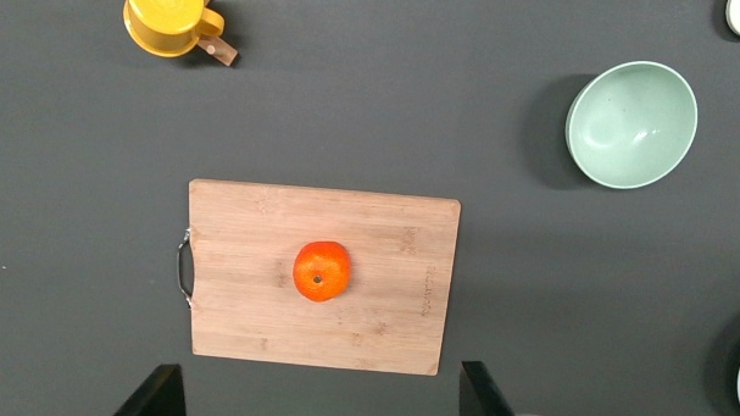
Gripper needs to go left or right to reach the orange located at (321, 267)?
left
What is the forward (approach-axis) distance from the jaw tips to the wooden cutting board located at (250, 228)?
16.9 inches
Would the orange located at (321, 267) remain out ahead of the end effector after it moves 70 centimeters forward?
no
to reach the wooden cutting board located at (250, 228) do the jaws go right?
no
